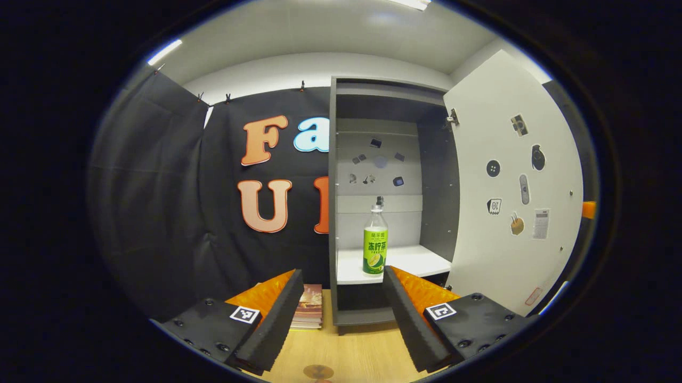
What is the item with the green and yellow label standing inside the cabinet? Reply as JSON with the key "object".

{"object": "bottle"}

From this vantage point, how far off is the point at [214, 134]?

roughly 83.3 centimetres

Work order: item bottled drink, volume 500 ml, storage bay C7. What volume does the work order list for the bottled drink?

500 ml

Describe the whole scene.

A grey cabinet with its white-faced door open stands on a light wood surface, with a labelled bottle on a white shelf inside and small stickers or magnets on the door. Black cloth hangs behind and to the left, decorated with large colourful letters. Two dark gripper jaws with orange parts reach in from the bottom of the view.

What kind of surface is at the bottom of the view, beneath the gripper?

A light wood surface

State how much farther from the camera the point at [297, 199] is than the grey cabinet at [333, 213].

roughly 47.0 centimetres

